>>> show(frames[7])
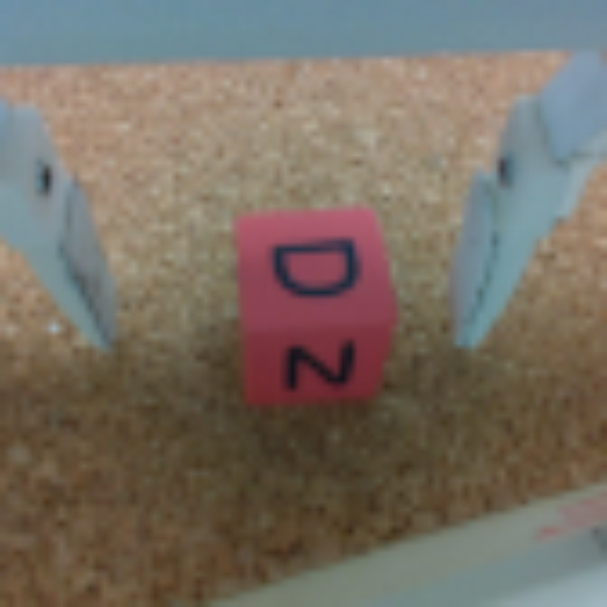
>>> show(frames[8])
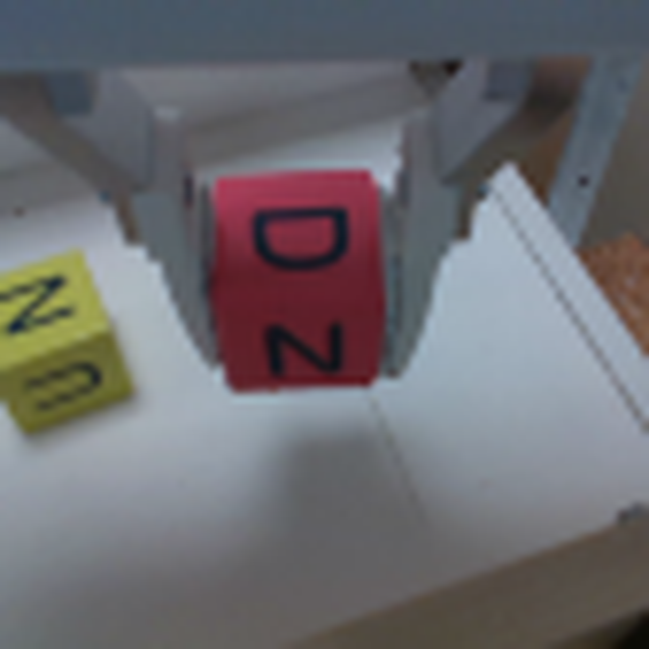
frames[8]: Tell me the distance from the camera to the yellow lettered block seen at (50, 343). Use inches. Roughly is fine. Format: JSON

{"result_in": 9}

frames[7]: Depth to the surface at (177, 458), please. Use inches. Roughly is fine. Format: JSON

{"result_in": 7}

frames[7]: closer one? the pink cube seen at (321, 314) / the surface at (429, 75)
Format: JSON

{"result": "pink cube seen at (321, 314)"}

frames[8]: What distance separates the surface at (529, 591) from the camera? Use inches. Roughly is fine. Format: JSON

{"result_in": 6}

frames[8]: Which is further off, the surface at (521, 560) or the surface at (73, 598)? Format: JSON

{"result": "surface at (73, 598)"}

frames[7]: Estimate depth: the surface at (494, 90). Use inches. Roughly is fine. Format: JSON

{"result_in": 10}

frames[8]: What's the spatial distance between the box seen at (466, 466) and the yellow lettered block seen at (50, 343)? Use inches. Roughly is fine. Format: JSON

{"result_in": 5}

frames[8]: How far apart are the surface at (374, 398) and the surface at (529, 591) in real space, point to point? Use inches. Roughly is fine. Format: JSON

{"result_in": 4}

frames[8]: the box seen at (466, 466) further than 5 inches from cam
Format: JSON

{"result": true}

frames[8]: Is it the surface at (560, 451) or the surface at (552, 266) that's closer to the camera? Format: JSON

{"result": "surface at (560, 451)"}

